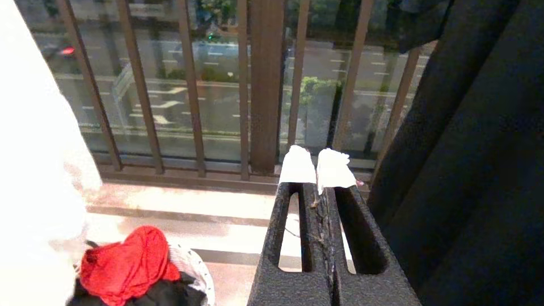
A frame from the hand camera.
What's the range from the camera to the spot at [47, 9]? Use millimetres. -> 886
What's farther from the viewpoint: the spot at [185, 166] or the red cloth at [125, 264]? -> spot at [185, 166]
Quick one: depth of the spot at [169, 197]? Use millimetres. -> 1115
Measure how far the spot at [223, 211] and the red cloth at [125, 264] are from each other. Use millimetres. -> 324
